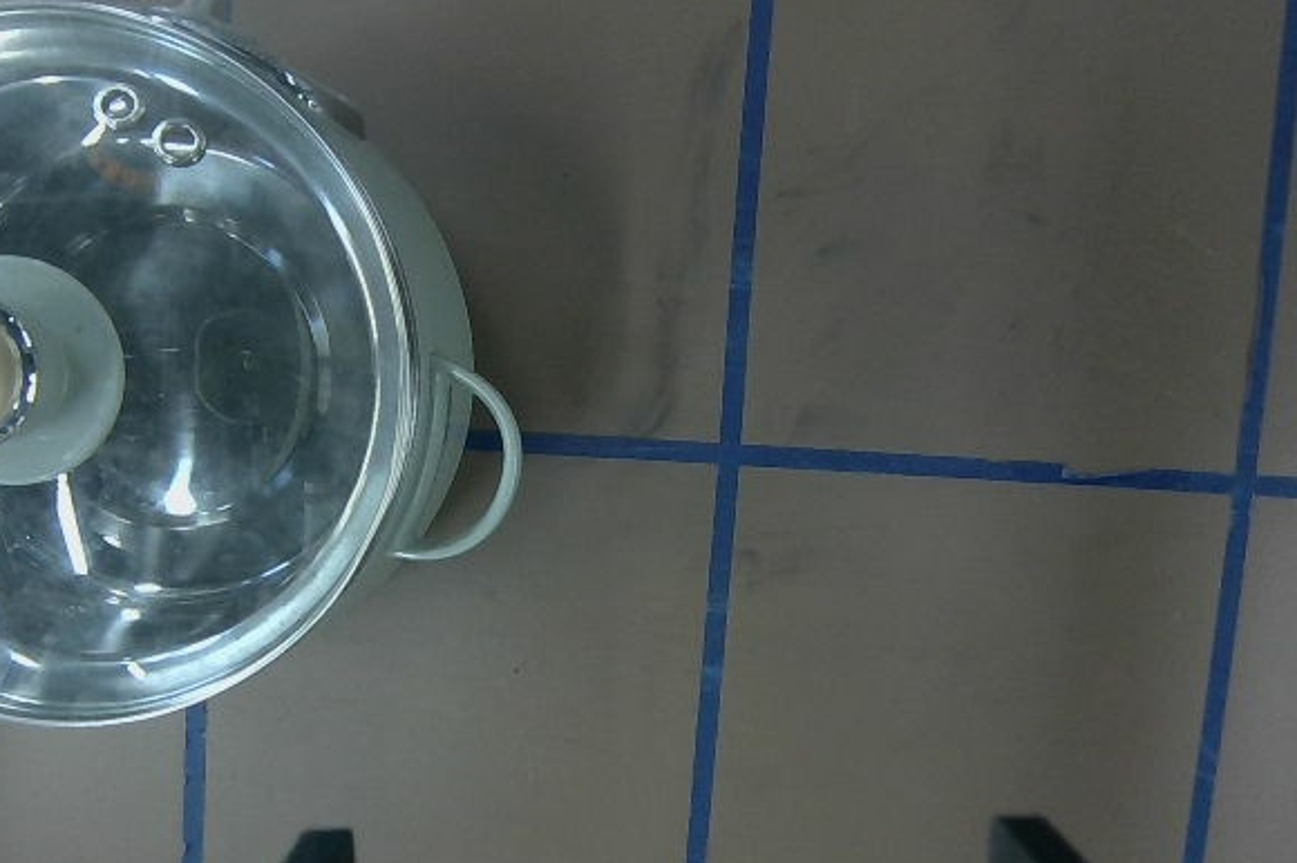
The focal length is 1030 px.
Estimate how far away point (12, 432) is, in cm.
28.6
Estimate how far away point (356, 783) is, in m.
0.493
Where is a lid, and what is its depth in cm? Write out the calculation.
Location: (117, 372)
Endpoints: (140, 14), (140, 714)
Size in pixels = 714 - 14 = 700 px
Actual size ≈ 23.3 cm
Distance from the camera = focal length × actual size / size in pixels = 1030 × 23.3 / 700 = 34.3 cm
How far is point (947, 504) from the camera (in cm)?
47.5
